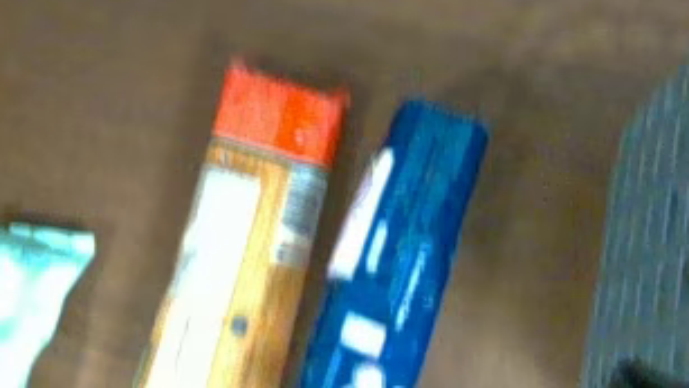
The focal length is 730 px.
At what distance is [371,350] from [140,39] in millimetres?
269

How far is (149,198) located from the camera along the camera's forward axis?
472 mm

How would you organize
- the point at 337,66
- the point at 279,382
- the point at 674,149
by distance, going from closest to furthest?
the point at 674,149, the point at 279,382, the point at 337,66

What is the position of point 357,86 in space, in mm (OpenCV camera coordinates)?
(8, -74, 500)

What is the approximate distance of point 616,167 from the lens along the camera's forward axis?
0.488 meters

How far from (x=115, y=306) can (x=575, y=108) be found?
32.9 cm

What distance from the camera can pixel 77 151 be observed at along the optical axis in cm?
47.6

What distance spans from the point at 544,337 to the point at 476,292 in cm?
4.7

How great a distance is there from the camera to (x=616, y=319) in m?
0.407

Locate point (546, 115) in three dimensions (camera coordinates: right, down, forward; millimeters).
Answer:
(132, -53, 504)

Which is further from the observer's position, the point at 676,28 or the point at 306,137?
the point at 676,28

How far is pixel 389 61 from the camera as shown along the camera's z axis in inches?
19.90

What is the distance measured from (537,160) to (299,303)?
182 millimetres

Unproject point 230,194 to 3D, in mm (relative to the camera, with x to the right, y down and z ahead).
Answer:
(-70, 0, 437)

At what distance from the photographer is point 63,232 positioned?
1.518 ft

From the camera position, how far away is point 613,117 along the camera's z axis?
0.507 m

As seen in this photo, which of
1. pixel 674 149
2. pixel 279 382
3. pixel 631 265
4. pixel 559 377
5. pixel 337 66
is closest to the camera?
pixel 674 149

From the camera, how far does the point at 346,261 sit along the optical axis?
0.404m

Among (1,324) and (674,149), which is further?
(1,324)

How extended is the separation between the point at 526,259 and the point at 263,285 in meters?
0.168

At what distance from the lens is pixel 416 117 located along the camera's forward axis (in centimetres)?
42.0

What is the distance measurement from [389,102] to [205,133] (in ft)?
0.414

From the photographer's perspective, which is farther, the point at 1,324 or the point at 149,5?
the point at 149,5
